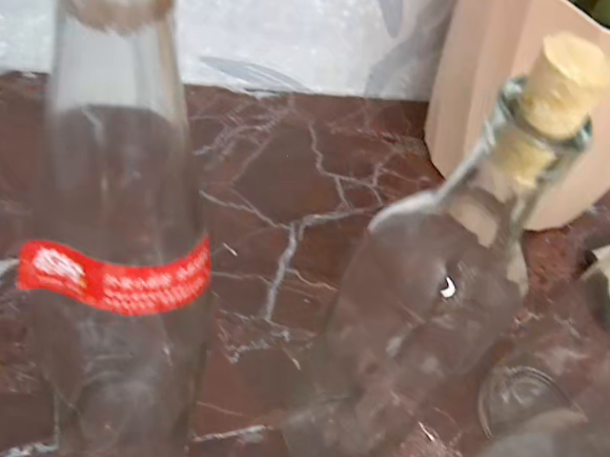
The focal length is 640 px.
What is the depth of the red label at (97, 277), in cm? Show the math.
Actual size ≈ 6.2 cm
Opposite edges: (18, 280), (208, 275)
Apparent size = √((208 - 18)² + (280 - 275)²) = 190 px
Depth = focal length × actual size / apparent size = 640 × 6.2 / 190 = 20.9 cm
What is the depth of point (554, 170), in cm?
19.3
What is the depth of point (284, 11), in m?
0.527
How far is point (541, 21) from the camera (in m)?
0.387
